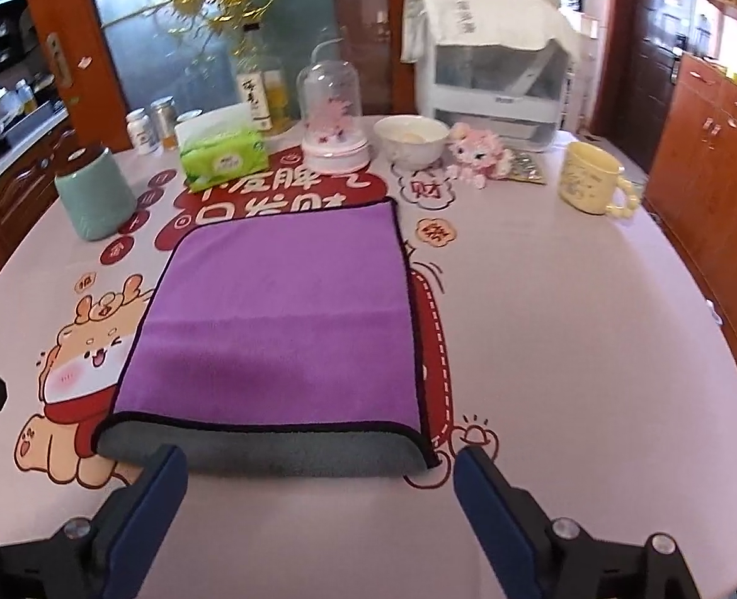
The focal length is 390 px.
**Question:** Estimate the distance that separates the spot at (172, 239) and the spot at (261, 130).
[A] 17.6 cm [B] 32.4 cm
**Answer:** [B] 32.4 cm

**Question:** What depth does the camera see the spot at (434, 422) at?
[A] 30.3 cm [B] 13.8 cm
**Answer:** [A] 30.3 cm

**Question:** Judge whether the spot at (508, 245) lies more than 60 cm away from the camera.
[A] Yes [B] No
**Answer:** [B] No

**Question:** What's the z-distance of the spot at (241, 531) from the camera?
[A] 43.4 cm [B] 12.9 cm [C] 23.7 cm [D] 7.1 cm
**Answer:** [C] 23.7 cm

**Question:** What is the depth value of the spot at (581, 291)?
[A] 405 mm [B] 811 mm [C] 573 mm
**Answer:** [A] 405 mm

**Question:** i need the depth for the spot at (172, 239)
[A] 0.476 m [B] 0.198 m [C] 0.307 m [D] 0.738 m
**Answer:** [A] 0.476 m

